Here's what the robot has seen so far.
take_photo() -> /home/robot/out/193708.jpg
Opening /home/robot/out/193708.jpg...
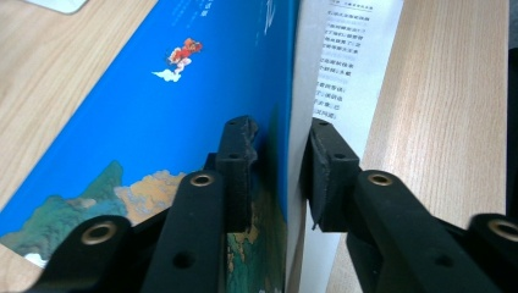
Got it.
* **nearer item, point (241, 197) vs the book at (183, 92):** point (241, 197)
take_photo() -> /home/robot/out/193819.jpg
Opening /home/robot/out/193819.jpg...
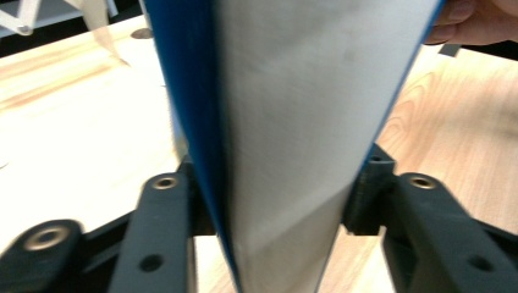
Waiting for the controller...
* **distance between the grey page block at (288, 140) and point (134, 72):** 0.334 m
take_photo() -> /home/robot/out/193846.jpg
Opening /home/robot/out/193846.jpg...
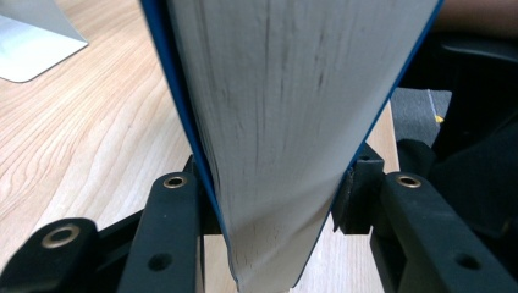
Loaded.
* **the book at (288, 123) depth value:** 0.057 m
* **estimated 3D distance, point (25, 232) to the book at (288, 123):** 0.188 m
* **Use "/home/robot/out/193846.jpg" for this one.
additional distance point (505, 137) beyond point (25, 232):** 0.103 m
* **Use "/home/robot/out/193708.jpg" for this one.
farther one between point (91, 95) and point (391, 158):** point (91, 95)
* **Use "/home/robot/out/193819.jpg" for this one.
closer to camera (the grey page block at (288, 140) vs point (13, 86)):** the grey page block at (288, 140)
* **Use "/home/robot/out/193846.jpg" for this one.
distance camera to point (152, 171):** 0.198 m
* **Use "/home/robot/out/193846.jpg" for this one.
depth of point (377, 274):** 0.169 m
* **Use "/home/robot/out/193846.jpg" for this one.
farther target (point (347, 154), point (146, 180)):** point (146, 180)
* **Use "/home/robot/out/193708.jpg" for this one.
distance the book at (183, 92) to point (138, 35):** 0.076 m
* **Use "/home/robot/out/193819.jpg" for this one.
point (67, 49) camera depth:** 0.389 m
